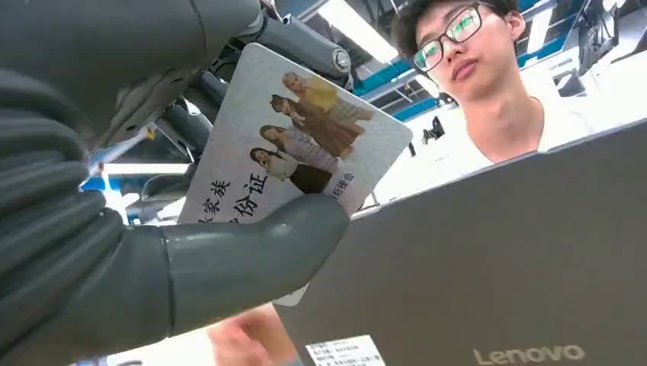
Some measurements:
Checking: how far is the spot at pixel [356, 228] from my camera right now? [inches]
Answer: 9.7
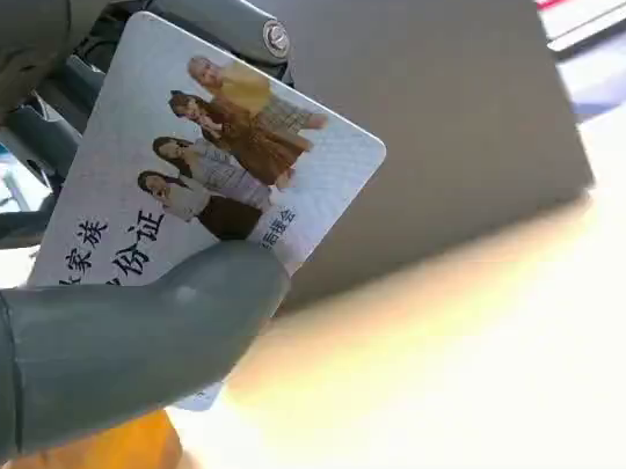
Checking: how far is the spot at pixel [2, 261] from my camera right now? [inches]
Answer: 26.0
